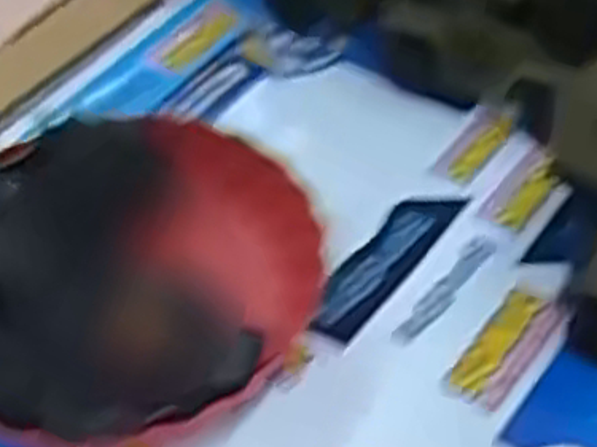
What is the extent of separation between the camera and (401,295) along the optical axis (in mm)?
691

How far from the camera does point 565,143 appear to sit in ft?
2.024

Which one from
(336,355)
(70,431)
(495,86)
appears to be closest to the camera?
(70,431)

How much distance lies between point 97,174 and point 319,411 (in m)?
0.192

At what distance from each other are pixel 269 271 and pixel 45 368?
13.8 cm

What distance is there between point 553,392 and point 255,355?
0.174 m

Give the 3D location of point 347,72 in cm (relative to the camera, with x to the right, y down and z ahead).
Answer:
(3.6, -11.0, 81.9)

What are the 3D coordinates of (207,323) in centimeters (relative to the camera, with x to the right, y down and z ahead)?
(-5.2, 5.7, 65.3)

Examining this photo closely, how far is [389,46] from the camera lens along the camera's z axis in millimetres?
806

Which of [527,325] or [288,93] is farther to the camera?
[288,93]

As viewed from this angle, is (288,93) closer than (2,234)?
No

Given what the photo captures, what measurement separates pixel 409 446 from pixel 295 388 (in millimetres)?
73

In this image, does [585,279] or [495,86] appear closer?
[585,279]

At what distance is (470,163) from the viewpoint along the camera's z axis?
2.560ft

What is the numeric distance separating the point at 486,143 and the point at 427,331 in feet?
0.529

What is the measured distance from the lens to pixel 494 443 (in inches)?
24.47

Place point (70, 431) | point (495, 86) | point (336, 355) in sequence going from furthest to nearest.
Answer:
point (495, 86)
point (336, 355)
point (70, 431)

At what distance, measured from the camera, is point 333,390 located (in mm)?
649

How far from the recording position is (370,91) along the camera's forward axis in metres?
0.808

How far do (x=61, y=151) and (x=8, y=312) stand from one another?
0.111m

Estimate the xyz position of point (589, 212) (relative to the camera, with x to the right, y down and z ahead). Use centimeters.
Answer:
(18.2, -0.7, 69.2)

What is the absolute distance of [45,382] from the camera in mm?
613

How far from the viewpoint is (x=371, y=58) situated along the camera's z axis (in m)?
0.822
